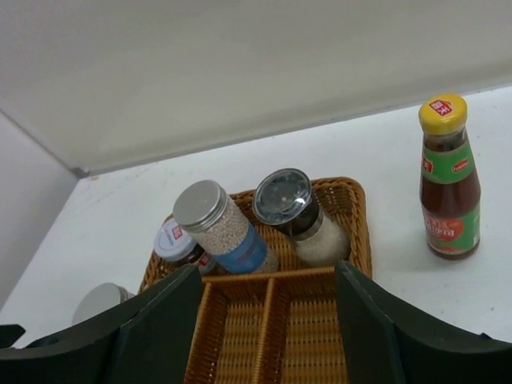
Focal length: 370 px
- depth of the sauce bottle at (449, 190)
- About 30.5 centimeters
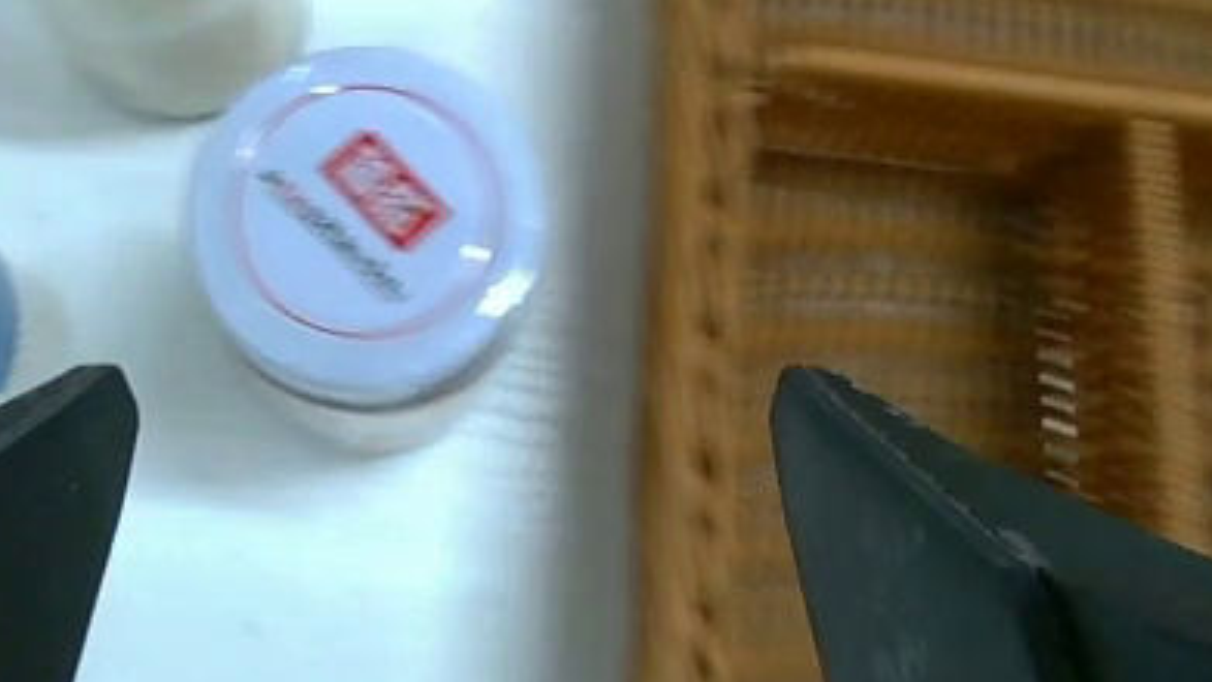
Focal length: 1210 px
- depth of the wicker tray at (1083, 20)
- About 32.5 centimeters
